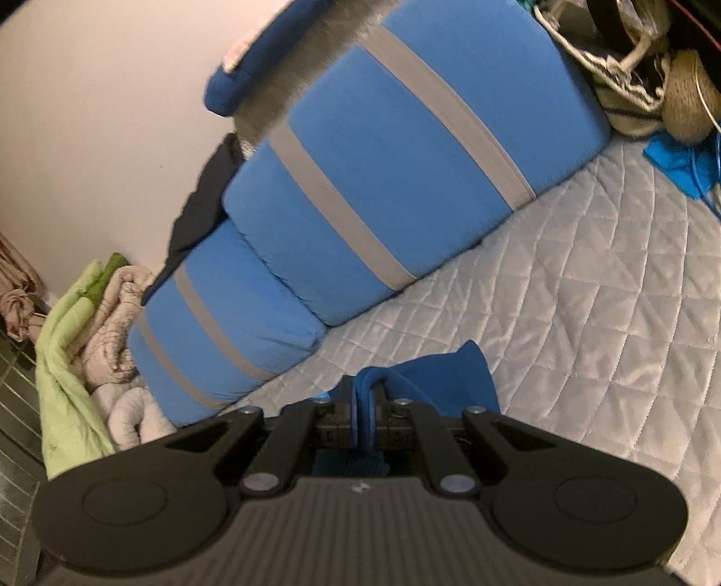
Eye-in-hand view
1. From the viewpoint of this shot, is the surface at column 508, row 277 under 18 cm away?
no
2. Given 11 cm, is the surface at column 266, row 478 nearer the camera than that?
yes
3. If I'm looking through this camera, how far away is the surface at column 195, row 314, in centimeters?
Looks like 63.2 cm.
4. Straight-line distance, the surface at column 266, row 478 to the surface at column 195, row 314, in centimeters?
Roughly 65.7 cm in a straight line.
